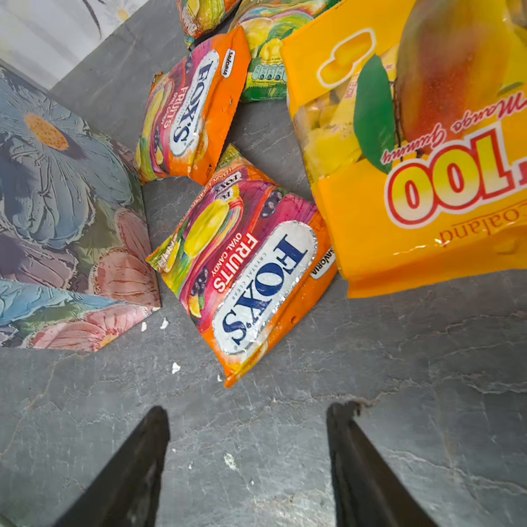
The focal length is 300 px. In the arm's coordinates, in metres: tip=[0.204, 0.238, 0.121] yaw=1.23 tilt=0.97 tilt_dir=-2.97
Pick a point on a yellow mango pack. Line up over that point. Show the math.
Yellow mango pack: at (471, 112)
Where the gripper would land: (350, 399)
Gap right in the picture ≈ 0.083 m
Gap up in the picture ≈ 0.115 m
Picture right, in the arm's axes = (cos(yaw), sin(yaw)) = (cos(1.23), sin(1.23)) = (0.334, 0.942)
Picture up, in the arm's axes = (-sin(yaw), cos(yaw)) = (-0.942, 0.334)
Move = gap right × picture right + gap up × picture up = 0.083 × (0.334, 0.942) + 0.115 × (-0.942, 0.334) = (-0.081, 0.117) m
Target = tip + move = (0.204, 0.238) + (-0.081, 0.117) = (0.123, 0.355) m
Length of the move = √((-0.081)² + 0.117²) = 0.142 m
Already lined up (within 0.02 m)? 0.142 ≥ 0.02, so no
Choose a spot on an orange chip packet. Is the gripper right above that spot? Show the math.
Orange chip packet: at (246, 258)
Where the gripper would land: (350, 399)
Gap right in the picture ≈ -0.050 m
Gap up in the picture ≈ 0.083 m
Picture right, in the arm's axes = (cos(yaw), sin(yaw)) = (cos(1.23), sin(1.23)) = (0.334, 0.942)
Picture up, in the arm's axes = (-sin(yaw), cos(yaw)) = (-0.942, 0.334)
Move = gap right × picture right + gap up × picture up = -0.050 × (0.334, 0.942) + 0.083 × (-0.942, 0.334) = (-0.095, -0.019) m
Target = tip + move = (0.204, 0.238) + (-0.095, -0.019) = (0.109, 0.219) m
Length of the move = √((-0.095)² + (-0.019)²) = 0.097 m
Lined up (within 0.02 m)? 0.097 ≥ 0.02, so no
